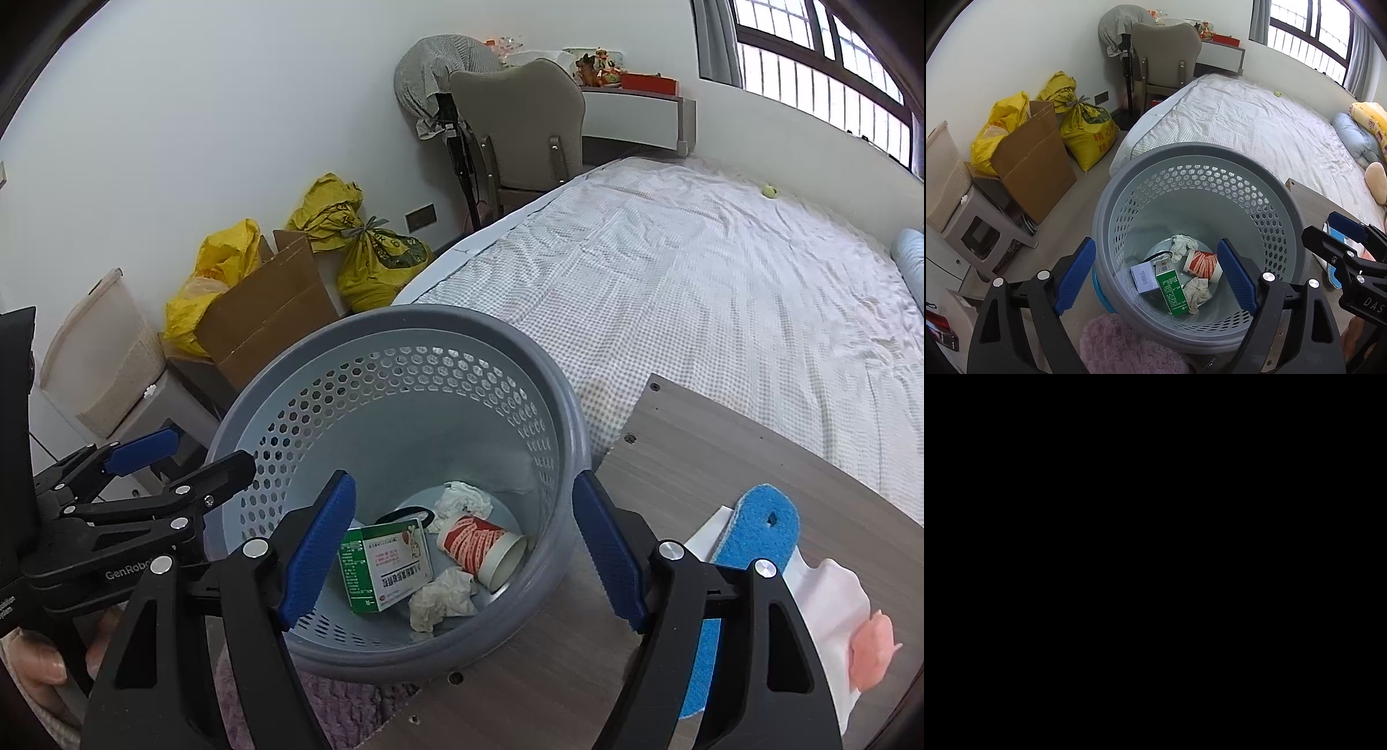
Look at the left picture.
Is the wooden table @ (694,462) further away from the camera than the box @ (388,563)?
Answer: No.
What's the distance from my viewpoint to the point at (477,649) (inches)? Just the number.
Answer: 4.9
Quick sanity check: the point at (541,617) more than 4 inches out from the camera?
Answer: Yes.
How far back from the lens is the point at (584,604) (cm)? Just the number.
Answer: 14.7
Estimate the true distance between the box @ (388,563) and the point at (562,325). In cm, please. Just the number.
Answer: 33.1
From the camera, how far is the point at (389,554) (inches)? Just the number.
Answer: 11.8
